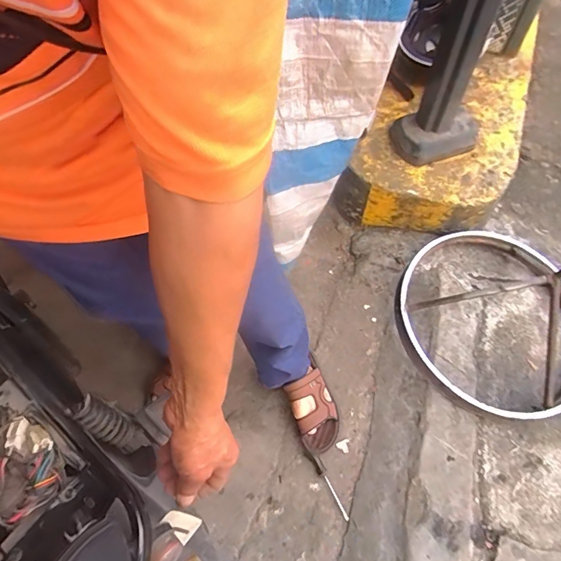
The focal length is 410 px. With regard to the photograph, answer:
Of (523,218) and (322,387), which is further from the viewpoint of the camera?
(523,218)

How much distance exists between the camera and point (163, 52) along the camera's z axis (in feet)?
0.580

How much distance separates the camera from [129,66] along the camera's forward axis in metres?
0.186

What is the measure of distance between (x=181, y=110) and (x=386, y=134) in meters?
1.014

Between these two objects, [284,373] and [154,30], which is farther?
[284,373]

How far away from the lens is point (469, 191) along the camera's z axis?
1.020m

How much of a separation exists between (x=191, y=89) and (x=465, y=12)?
2.726 ft

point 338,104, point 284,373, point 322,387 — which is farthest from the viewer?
point 322,387

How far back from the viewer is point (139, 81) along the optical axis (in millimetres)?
190

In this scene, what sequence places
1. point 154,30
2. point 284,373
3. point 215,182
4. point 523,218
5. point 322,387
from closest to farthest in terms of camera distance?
point 154,30
point 215,182
point 284,373
point 322,387
point 523,218

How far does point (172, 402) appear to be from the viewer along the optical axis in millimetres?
376

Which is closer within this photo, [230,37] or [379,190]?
[230,37]

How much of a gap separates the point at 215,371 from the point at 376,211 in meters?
0.877

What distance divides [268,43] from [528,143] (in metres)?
1.449

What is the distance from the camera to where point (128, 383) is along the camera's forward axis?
1051 mm

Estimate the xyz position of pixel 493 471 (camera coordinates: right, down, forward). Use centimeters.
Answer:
(45.4, 40.7, 86.7)

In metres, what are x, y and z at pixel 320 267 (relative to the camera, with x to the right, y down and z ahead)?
(0.118, -0.037, 1.187)

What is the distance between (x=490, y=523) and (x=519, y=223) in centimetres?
81.8

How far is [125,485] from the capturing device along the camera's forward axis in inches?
17.17

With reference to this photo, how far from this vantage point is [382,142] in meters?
1.102

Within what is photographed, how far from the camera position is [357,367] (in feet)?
3.372

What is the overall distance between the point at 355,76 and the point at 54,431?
0.601 metres

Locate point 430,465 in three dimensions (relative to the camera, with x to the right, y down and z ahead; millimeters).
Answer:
(317, 390, 857)
